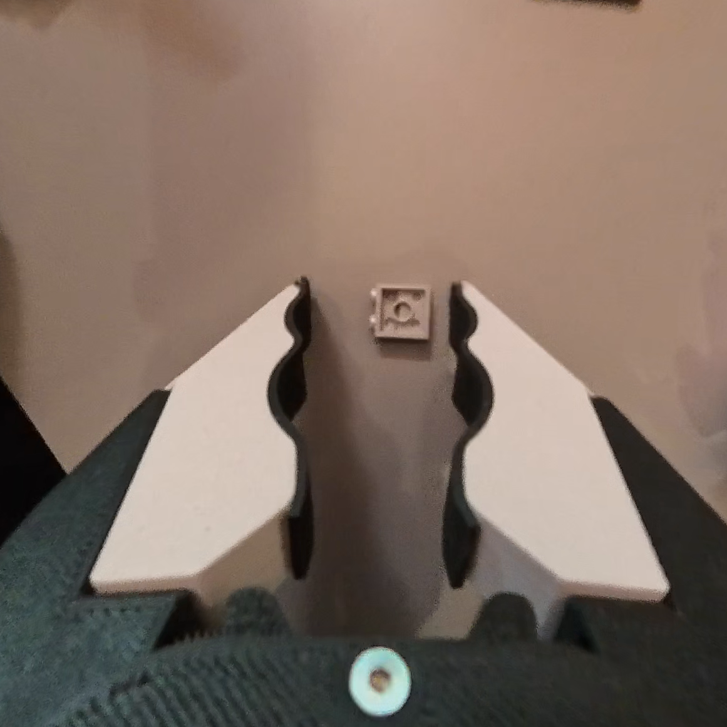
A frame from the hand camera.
Operator: Guess how far point (185, 541) is from the lens.
Robot: 7.0 cm.
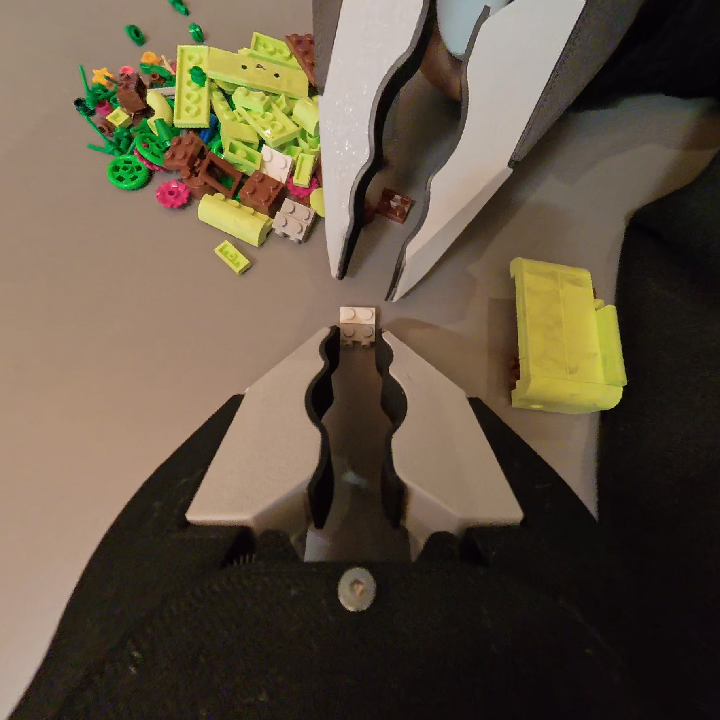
Operator: Guess how far point (507, 297) is from the lens.
Robot: 16.5 cm.
